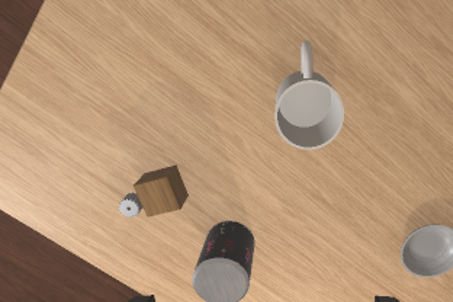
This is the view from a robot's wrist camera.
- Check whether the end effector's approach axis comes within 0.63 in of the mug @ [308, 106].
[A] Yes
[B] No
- B
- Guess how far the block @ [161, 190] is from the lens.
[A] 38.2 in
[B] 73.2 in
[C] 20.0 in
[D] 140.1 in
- C
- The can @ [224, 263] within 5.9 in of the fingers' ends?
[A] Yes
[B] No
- B
